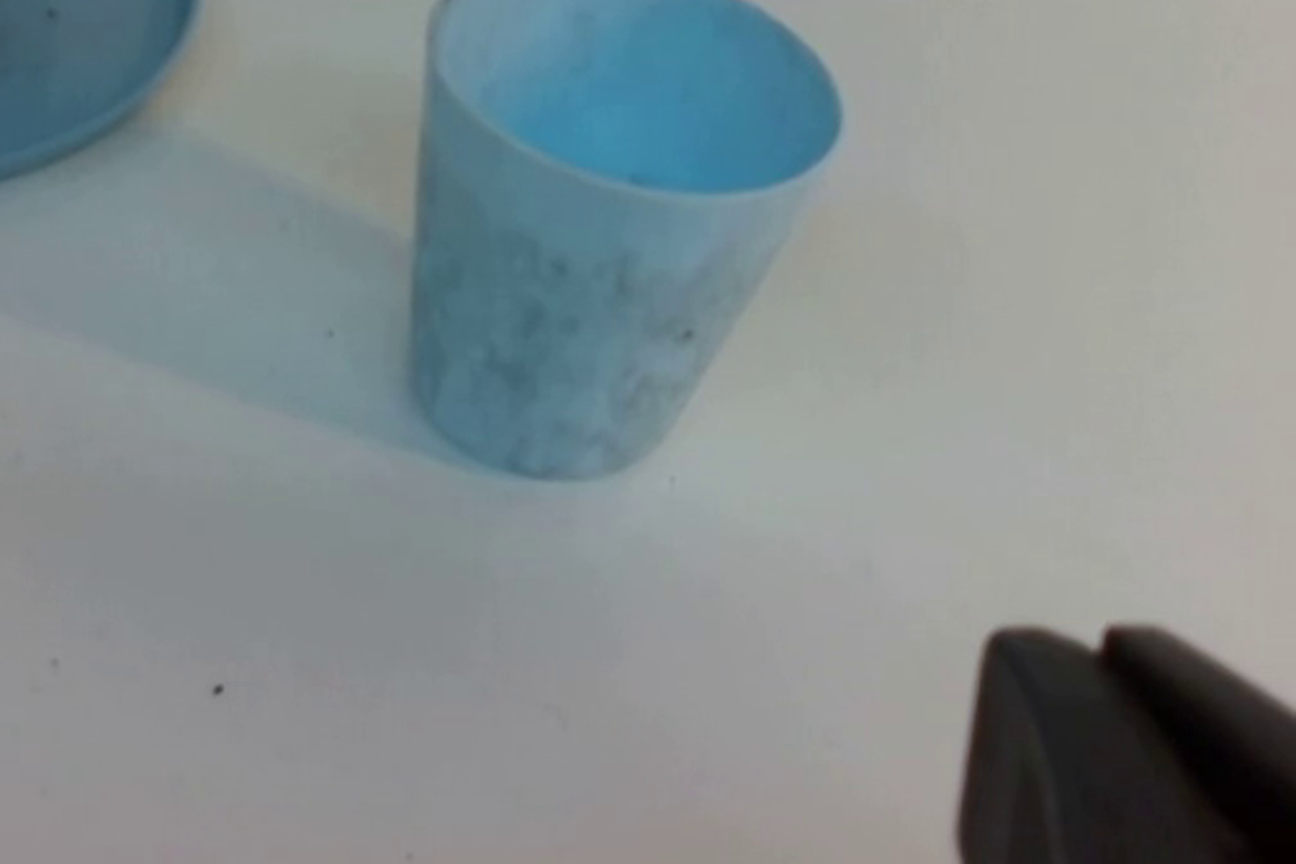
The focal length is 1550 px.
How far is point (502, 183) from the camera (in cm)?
27.0
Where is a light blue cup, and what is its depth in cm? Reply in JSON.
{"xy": [631, 129], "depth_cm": 33.1}
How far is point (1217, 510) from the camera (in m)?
0.369
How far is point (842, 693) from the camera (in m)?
0.307
